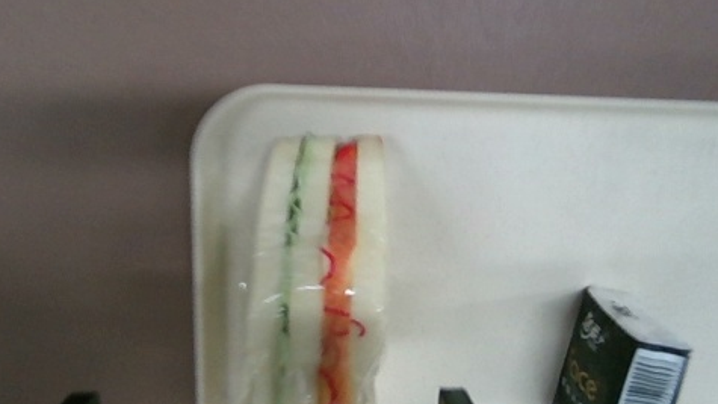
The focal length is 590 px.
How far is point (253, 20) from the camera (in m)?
0.259
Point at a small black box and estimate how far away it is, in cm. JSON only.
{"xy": [617, 376], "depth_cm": 23.1}
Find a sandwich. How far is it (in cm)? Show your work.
Location: (315, 329)
Opposite edges: (251, 328), (382, 331)
Size in the image = √((382 − 251)² + (331 − 328)²) = 131 px
Actual size ≈ 4.8 cm
Distance = focal length × actual size ÷ size in the image = 590 × 4.8 ÷ 131 = 21.6 cm
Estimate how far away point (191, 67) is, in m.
0.263
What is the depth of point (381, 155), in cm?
26.1
